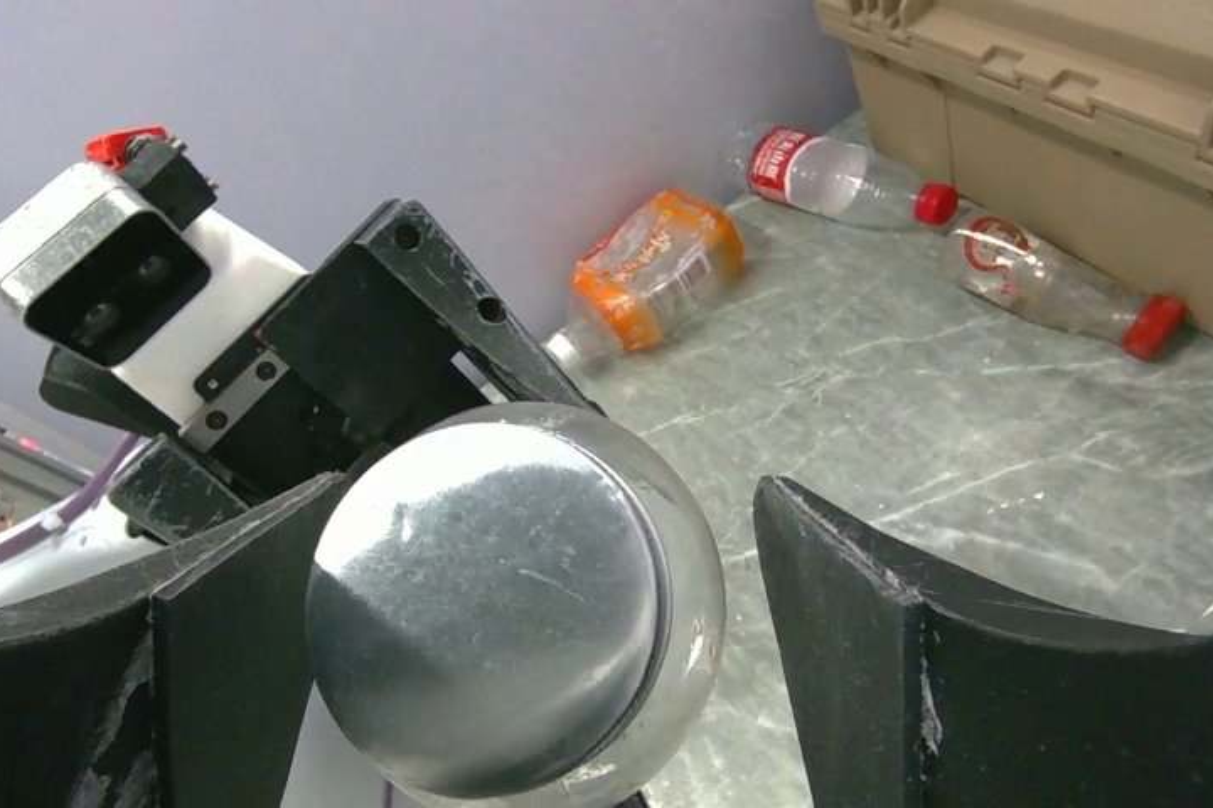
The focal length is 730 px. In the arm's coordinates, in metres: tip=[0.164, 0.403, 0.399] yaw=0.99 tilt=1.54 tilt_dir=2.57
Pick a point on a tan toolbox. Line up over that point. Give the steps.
Tan toolbox: at (1092, 108)
Spot straight below the gripper: (870, 800)
Offset right in the picture ~ 0.217 m
Offset up in the picture ~ 0.291 m
Picture right, in the arm's axes = (cos(yaw), sin(yaw)) = (cos(0.99), sin(0.99)) = (0.549, 0.836)
Picture up, in the arm's axes = (-sin(yaw), cos(yaw)) = (-0.836, 0.549)
Move = offset right * picture right + offset up * picture up = 0.217 * (0.549, 0.836) + 0.291 * (-0.836, 0.549) = (-0.124, 0.341) m
Goal = tip + move = (0.164, 0.403) + (-0.124, 0.341) = (0.040, 0.744) m
Distance to move = sqrt((-0.124)**2 + 0.341**2) = 0.363 m
Lined up to begin with (within 0.02 m)? 0.363 >= 0.02, so no
